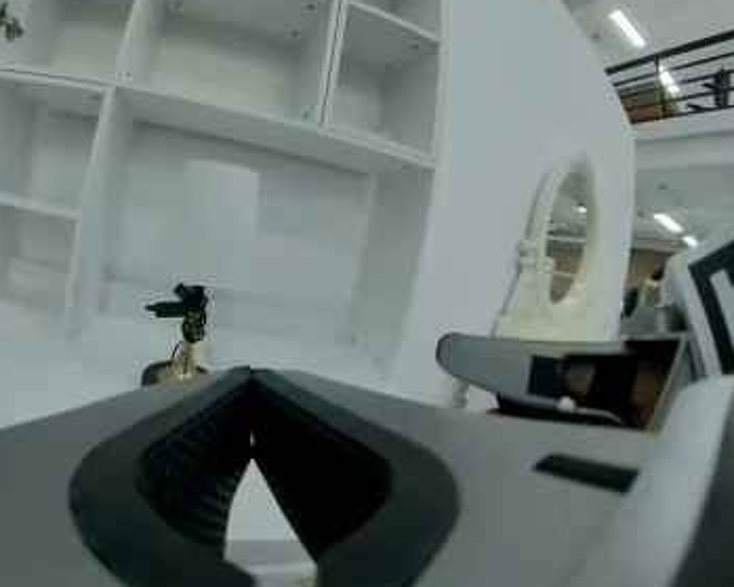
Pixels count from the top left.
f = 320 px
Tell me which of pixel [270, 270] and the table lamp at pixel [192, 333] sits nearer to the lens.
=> The table lamp at pixel [192, 333]
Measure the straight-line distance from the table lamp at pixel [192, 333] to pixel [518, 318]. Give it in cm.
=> 120.3 centimeters
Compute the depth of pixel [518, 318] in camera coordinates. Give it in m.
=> 1.301 meters
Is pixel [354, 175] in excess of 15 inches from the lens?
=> Yes
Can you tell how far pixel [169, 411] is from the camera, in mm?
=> 80 millimeters
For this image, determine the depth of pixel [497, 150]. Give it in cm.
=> 109.0 centimeters
